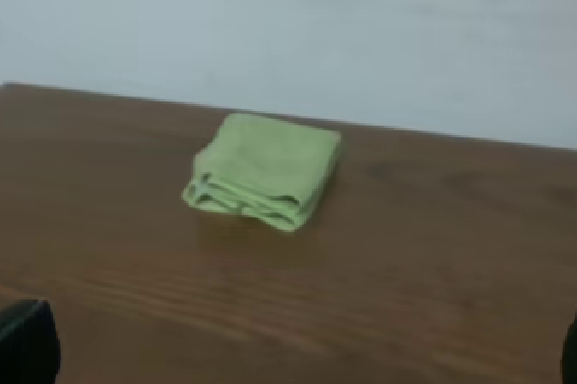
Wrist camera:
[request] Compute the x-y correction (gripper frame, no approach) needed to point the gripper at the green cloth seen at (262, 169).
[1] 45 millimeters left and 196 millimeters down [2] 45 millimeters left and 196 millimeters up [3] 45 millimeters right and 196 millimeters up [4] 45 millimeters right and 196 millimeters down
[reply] [1] 45 millimeters left and 196 millimeters down
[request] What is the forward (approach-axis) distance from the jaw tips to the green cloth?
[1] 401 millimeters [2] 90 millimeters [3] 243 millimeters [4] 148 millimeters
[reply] [1] 401 millimeters
